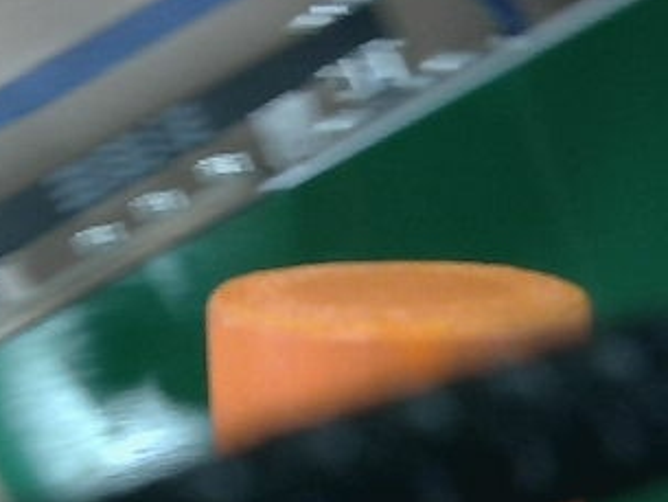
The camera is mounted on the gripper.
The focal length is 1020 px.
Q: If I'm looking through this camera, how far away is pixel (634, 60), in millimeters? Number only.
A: 204
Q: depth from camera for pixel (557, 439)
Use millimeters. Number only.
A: 125
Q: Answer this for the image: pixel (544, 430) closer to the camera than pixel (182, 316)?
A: yes
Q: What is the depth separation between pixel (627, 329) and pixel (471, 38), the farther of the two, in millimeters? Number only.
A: 129
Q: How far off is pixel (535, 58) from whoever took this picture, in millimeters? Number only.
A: 203
